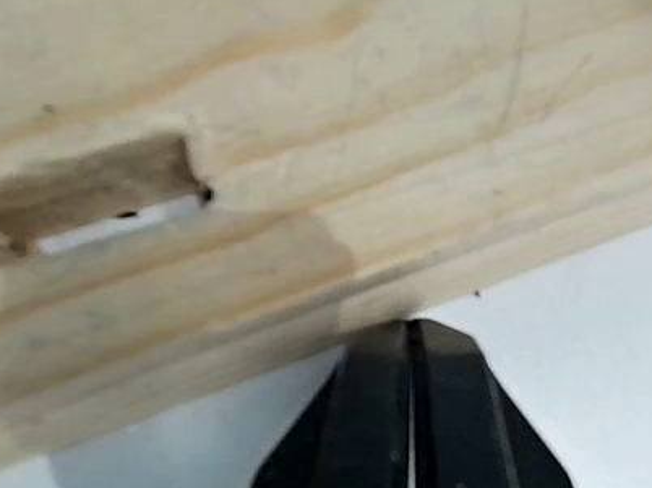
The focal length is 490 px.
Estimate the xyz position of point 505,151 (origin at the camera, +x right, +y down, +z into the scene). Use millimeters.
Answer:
(31, -16, 84)

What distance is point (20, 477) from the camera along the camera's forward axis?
0.311 ft

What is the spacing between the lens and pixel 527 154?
8.3 cm

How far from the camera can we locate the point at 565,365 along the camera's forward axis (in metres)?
0.100

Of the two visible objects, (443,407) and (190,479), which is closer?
(443,407)

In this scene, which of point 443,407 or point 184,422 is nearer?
point 443,407

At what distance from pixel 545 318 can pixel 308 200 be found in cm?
6.0

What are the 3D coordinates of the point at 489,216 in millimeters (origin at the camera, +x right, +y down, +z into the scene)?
(27, -5, 81)

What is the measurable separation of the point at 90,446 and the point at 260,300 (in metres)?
0.049

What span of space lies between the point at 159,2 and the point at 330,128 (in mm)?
35

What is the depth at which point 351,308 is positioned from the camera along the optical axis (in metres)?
0.089

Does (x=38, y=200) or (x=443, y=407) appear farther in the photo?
(x=38, y=200)

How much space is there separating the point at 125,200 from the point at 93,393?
0.112 ft

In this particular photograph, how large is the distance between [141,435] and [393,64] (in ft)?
0.273

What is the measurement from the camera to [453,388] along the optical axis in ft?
0.235

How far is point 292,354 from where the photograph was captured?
3.81 inches

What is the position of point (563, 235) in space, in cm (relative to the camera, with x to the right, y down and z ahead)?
(4.8, -0.2, 9.6)

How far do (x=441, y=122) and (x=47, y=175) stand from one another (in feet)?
0.211

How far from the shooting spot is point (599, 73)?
8.7 centimetres

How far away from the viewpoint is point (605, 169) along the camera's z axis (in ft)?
0.267

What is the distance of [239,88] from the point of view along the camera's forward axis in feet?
0.294
